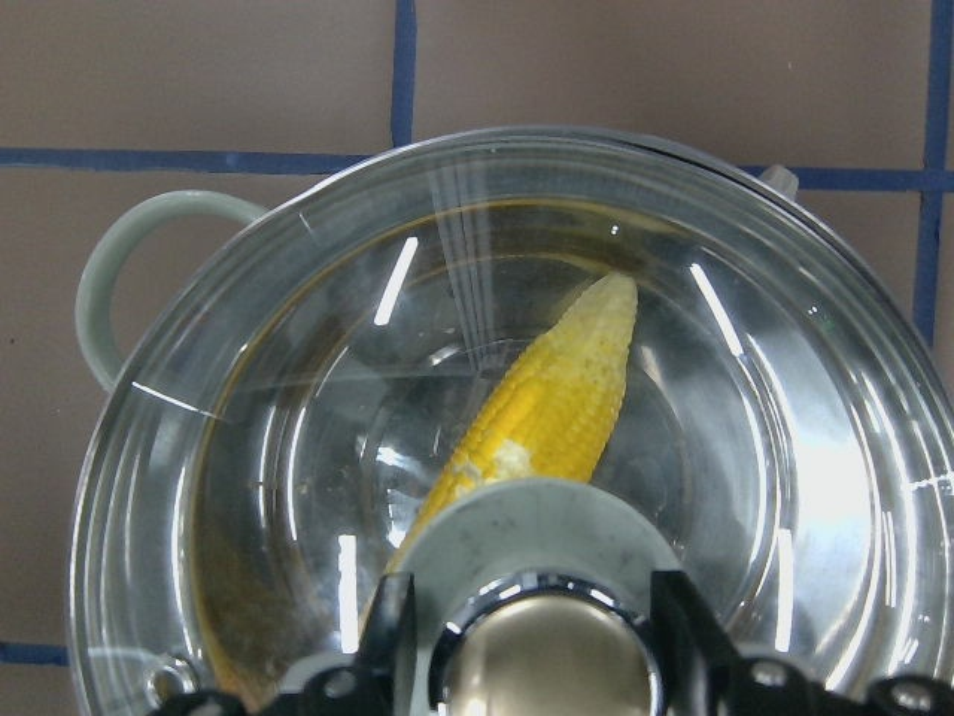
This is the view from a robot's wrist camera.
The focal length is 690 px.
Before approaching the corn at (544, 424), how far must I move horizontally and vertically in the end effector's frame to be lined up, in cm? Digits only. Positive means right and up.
(0.9, 3.1)
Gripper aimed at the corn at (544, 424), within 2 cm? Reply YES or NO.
NO
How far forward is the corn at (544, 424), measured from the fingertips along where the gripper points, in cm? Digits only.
7.0
